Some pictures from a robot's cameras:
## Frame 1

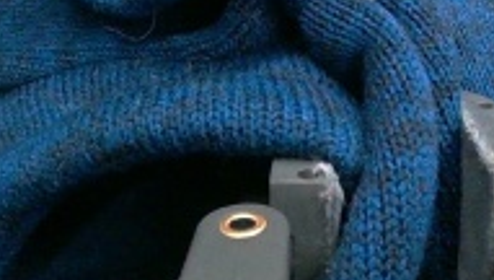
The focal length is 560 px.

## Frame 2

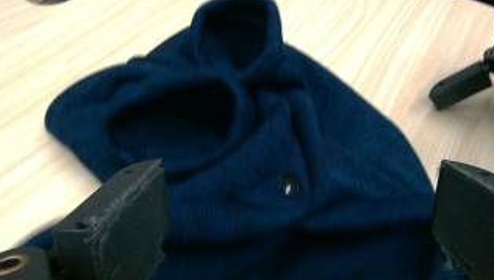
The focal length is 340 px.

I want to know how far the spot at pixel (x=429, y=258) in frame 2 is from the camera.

169 mm

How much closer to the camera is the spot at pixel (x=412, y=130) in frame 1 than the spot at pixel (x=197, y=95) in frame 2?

120 mm

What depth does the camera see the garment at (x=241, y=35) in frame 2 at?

221 mm

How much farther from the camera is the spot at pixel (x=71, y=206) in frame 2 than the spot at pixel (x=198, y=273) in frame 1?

136 mm

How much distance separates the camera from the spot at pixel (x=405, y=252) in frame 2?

170 mm

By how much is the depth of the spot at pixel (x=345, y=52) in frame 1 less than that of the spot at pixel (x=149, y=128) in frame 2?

117 mm

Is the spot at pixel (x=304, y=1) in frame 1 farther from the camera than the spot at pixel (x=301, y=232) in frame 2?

nope

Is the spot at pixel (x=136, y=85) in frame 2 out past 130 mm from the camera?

yep

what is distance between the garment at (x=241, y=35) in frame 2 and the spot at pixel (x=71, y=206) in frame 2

147 mm

